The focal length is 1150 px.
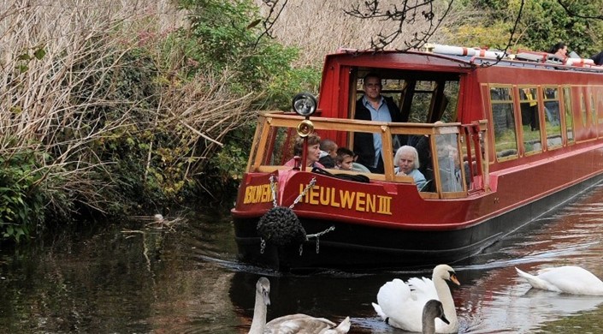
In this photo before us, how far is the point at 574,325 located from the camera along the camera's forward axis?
365 inches

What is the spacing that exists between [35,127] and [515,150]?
6229mm

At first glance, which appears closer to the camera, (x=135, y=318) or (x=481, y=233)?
(x=135, y=318)

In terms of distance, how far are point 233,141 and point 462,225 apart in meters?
5.76

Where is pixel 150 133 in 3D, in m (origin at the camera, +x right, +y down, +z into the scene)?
(-2.01, -0.45, 15.26)

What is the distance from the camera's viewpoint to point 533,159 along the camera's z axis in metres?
16.1

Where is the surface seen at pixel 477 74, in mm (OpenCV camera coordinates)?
(2027, -1058, 13242)

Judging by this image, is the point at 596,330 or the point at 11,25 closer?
the point at 596,330

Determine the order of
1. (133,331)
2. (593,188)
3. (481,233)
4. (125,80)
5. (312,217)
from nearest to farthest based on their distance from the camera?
(133,331)
(312,217)
(481,233)
(125,80)
(593,188)

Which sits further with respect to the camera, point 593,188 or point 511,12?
point 511,12

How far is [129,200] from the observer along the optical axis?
15.0 metres

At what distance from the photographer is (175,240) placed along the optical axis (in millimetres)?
13562

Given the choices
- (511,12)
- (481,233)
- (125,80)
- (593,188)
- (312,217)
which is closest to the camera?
(312,217)

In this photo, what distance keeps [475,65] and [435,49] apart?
145 centimetres

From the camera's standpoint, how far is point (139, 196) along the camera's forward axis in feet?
50.1

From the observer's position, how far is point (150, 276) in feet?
37.3

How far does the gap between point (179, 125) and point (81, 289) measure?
5.44 metres

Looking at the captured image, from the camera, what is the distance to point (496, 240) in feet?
44.9

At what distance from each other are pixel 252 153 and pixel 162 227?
101 inches

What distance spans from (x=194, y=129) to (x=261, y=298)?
7650 mm

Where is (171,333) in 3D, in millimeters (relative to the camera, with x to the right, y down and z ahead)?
(-1000, 1279, 8852)

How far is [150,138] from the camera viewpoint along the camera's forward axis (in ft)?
50.1

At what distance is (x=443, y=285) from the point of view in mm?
9438
